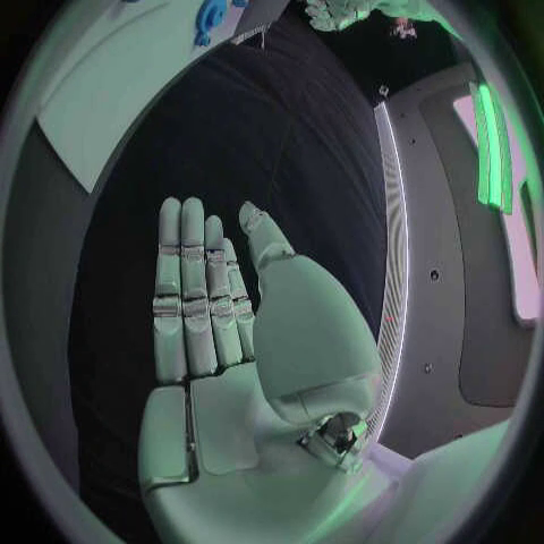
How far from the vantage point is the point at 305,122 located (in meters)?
0.763

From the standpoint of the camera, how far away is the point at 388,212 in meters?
1.246

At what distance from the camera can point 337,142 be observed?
3.012 feet

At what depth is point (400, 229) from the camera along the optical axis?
1.234m

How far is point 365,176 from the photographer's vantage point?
1093 mm

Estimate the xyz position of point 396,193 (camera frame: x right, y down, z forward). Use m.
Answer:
(1.435, -0.705, 1.260)

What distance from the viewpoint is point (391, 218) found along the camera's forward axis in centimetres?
124.0

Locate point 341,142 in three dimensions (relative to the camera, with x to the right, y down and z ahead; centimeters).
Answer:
(57.8, -81.6, 95.0)

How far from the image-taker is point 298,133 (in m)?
0.734

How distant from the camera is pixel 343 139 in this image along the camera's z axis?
96.7 centimetres

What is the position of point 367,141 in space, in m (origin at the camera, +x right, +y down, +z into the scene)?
(1.069, -1.123, 1.193)

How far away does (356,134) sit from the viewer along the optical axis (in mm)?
1082
